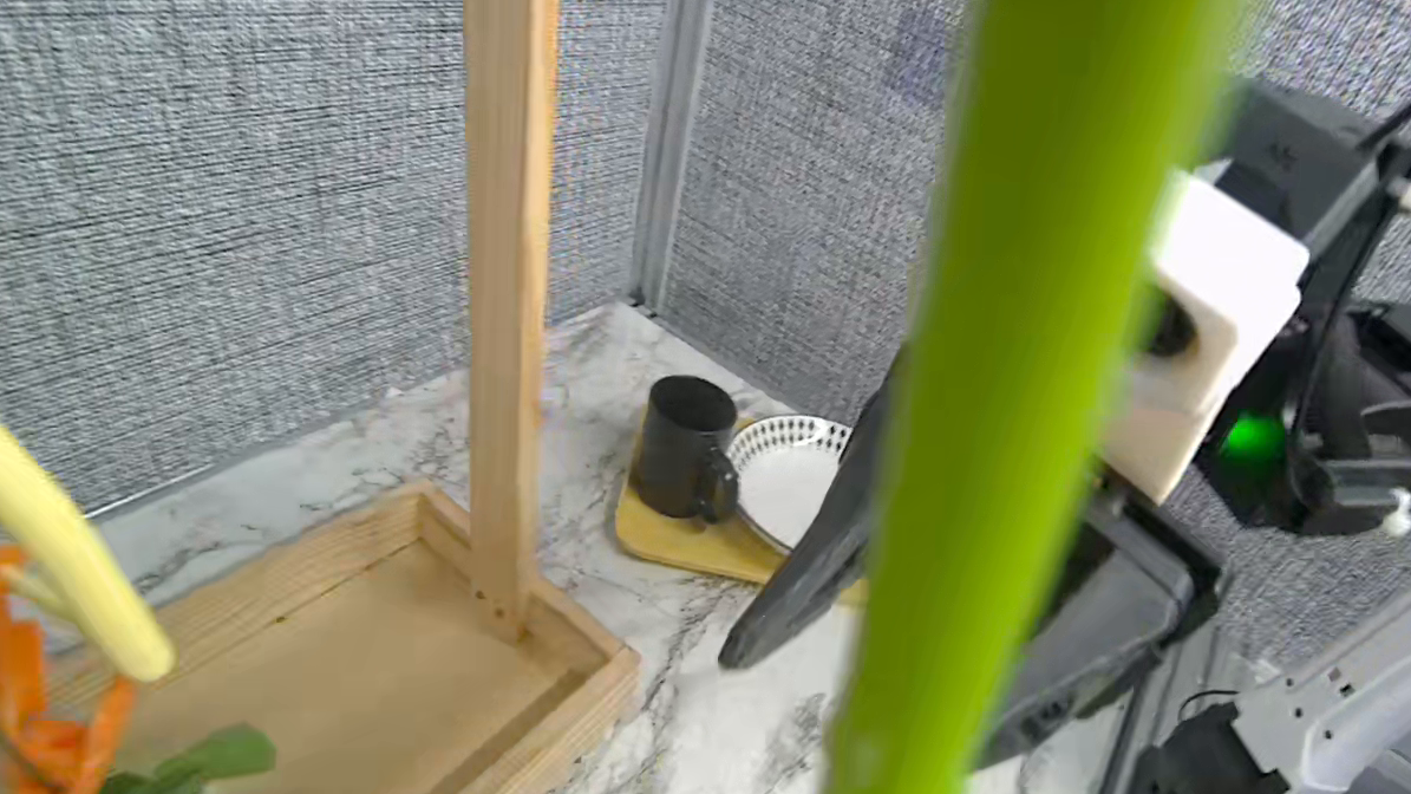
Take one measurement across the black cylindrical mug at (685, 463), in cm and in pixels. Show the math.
Real size: about 12.0 cm
Edge pixels: (680, 518), (695, 377)
Size in the image = sqrt((695 - 680)^2 + (518 - 377)^2) = 142 px
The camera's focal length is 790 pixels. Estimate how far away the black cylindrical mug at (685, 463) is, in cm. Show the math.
Distance from the camera = focal length * real size / size in the image = 790 * 12.0 / 142 = 66.8 cm
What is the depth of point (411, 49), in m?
0.65
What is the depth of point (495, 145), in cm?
38.9
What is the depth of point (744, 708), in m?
0.60
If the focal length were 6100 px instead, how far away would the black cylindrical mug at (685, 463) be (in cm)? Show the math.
Distance from the camera = focal length * real size / size in the image = 6100 * 12.0 / 142 = 515.5 cm
